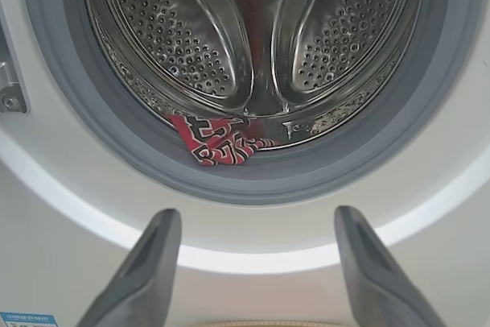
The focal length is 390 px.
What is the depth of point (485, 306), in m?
0.40
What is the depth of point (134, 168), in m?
0.33
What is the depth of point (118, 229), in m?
0.35
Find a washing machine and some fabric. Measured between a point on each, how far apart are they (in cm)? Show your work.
Washing machine: pixel (51, 37), depth ≈ 27.0 cm
Fabric: pixel (220, 139), depth ≈ 36.4 cm
Gap across the image ≈ 13.0 cm
Depth gap = 36.4 - 27.0 = 9.4 cm
Total distance = sqrt(gap across the image^2 + depth gap^2) = sqrt(13.0^2 + 9.4^2) = 16.0 cm
